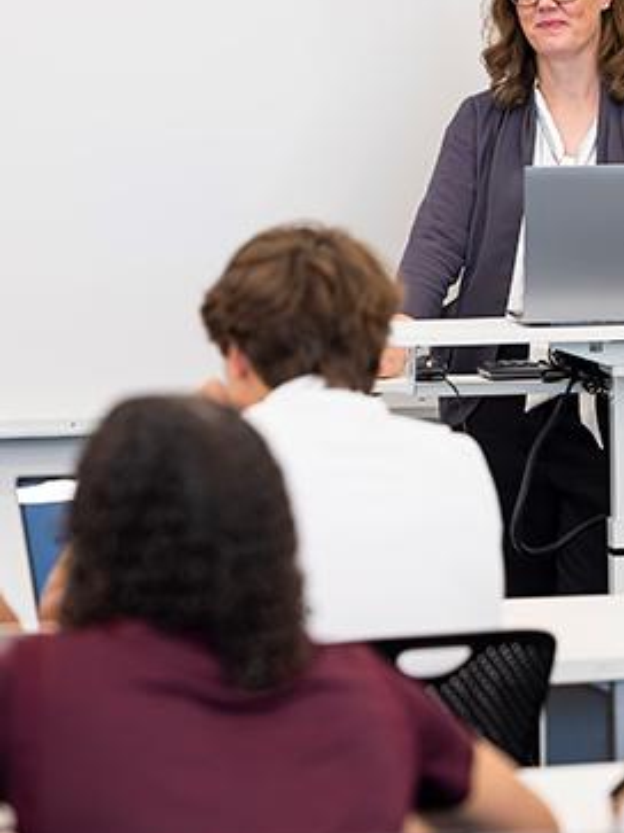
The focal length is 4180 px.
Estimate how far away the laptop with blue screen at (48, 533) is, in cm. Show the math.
Edge pixels: (33, 477), (38, 605)
True size ≈ 18.6 cm
Apparent size = √((38 - 33)² + (605 - 477)²) = 128 px
Distance from the camera = focal length · true size / apparent size = 4180 · 18.6 / 128 = 607.4 cm
